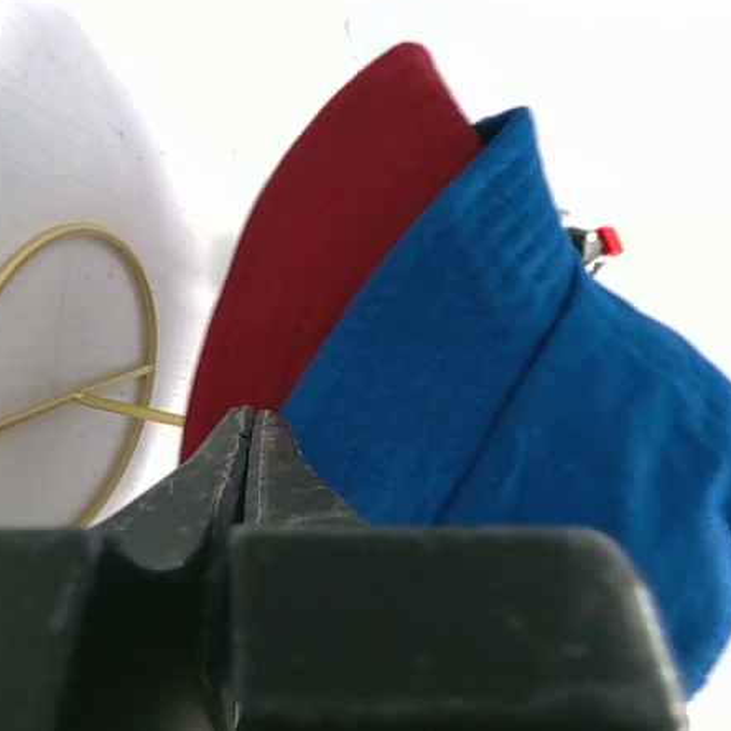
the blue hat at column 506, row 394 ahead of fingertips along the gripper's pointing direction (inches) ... 1
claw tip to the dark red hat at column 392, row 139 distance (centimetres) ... 9
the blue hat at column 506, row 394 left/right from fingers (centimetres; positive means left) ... -7
